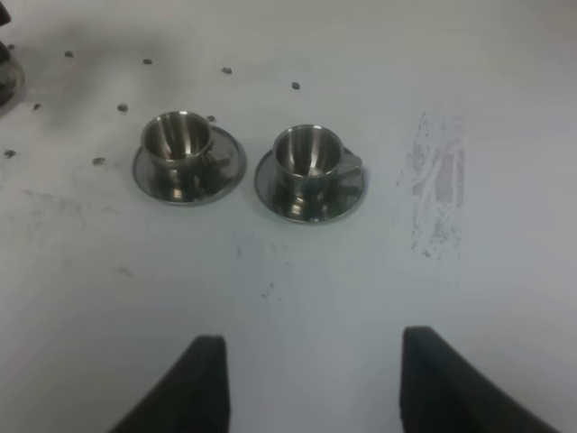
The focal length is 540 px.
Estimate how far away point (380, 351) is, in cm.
37.5
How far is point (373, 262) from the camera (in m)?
0.42
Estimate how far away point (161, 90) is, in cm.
54.1
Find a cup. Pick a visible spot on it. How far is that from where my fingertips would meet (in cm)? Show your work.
Where the fingertips would meet: at (307, 359), depth ≈ 12.0 cm
Cup: at (311, 160), depth ≈ 45.4 cm
Ahead = object depth - fingertip depth = 45.4 - 12.0 = 33.4 cm
Right of the fingertips ≈ 1.6 cm
Down from the fingertips ≈ -8.1 cm
Straight-line distance = sqrt(ahead^2 + right^2 + down^2) = sqrt(33.4^2 + 1.6^2 + (-8.1)^2) = 34.4 cm
